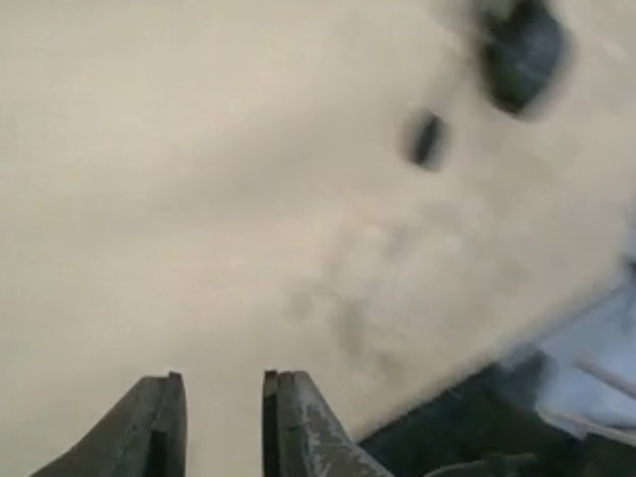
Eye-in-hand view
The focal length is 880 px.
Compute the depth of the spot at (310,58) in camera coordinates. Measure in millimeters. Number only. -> 377
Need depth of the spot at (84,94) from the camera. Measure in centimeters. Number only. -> 29.4
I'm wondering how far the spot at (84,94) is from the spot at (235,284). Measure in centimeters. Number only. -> 12.2
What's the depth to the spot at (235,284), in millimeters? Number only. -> 385
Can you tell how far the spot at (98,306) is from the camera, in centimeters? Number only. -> 32.8
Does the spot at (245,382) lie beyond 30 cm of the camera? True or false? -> true
